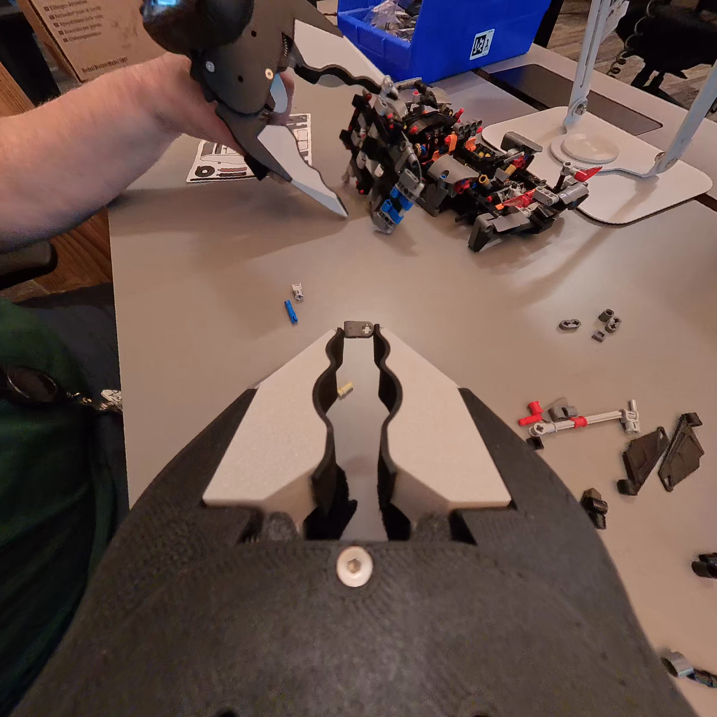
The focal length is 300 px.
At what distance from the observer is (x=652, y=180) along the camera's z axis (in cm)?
33.5

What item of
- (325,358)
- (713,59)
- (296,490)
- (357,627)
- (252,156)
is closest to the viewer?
(357,627)

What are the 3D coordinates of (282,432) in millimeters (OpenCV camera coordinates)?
(-20, 19, 79)

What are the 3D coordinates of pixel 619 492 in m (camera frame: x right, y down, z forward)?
(0.159, 0.082, 0.183)

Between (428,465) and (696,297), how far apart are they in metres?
0.339

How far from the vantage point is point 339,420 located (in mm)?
211

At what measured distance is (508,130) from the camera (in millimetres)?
400

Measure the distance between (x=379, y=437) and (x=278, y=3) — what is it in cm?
32.8

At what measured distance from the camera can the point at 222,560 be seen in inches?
1.96

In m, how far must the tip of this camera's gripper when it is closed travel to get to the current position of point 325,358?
0.049

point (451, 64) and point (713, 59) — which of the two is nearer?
point (451, 64)

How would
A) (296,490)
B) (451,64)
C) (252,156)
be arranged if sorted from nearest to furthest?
1. (296,490)
2. (252,156)
3. (451,64)

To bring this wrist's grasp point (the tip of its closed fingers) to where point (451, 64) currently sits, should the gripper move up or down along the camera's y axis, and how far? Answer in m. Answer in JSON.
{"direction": "up", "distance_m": 0.454}

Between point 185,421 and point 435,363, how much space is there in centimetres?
18.7

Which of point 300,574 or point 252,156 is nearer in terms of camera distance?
point 300,574

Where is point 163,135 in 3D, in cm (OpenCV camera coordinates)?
(-19.7, -22.5, 30.4)

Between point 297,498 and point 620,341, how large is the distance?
0.282 meters

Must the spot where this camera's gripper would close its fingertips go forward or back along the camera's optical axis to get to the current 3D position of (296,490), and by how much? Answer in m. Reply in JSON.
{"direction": "back", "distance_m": 0.086}

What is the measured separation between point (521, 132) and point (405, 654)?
0.533 m

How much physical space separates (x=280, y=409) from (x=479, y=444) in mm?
54

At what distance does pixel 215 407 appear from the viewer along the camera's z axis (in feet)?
0.713

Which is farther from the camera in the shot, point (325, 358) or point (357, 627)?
point (325, 358)

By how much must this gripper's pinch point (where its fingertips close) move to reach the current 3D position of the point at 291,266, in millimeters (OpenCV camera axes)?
(-65, -73, 135)

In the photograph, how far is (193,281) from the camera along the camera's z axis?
28.0 cm

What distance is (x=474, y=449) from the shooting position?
0.246 feet

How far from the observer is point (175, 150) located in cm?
40.5

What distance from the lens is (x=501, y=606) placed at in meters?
0.045
